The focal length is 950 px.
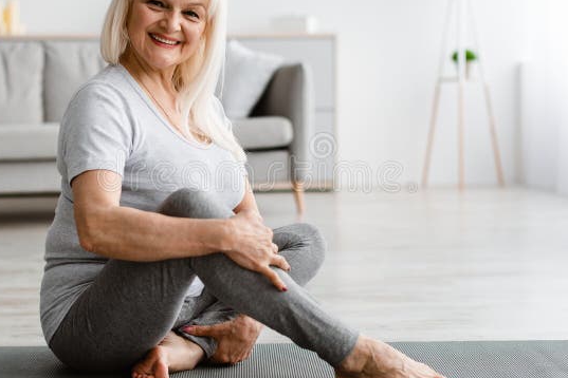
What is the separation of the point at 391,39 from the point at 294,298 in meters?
4.66

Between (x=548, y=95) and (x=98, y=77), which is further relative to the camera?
(x=548, y=95)

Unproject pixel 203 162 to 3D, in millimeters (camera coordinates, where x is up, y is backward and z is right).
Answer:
(52, -1830, -156)

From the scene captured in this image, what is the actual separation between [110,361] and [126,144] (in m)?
0.43

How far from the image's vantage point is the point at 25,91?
192 inches

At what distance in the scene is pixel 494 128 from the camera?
20.2 ft

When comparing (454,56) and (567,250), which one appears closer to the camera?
(567,250)

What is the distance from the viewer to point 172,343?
6.17 feet

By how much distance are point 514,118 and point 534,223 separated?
2.07 metres

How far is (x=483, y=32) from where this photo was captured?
6.11 metres

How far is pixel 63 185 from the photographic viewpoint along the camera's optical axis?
1.79 meters

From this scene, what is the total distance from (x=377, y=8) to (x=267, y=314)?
4697 millimetres

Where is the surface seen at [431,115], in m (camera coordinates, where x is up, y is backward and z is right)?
(0.48, -6.17, 0.95)

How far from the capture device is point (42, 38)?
18.6 ft

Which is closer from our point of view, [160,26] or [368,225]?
[160,26]

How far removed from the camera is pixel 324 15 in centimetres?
605

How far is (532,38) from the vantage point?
6.05 m

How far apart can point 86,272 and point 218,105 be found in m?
0.46

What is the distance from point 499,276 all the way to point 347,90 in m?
3.24

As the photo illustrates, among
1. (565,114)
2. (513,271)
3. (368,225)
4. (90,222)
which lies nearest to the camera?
(90,222)

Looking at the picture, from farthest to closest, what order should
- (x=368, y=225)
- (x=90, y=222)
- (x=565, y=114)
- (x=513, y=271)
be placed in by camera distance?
(x=565, y=114)
(x=368, y=225)
(x=513, y=271)
(x=90, y=222)

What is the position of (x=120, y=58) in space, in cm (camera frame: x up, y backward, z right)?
(25, -182, -32)

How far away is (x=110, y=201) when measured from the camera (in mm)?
1592
